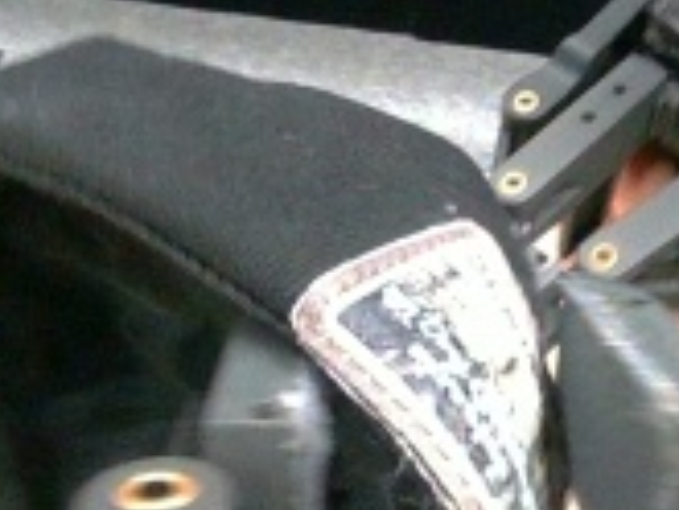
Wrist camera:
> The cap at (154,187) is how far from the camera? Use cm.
Approx. 9.6 cm
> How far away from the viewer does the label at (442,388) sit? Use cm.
Approx. 10.6 cm
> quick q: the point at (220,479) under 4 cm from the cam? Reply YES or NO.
NO
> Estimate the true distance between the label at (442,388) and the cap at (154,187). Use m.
Approx. 0.041 m
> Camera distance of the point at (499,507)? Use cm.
Approx. 10.2 cm
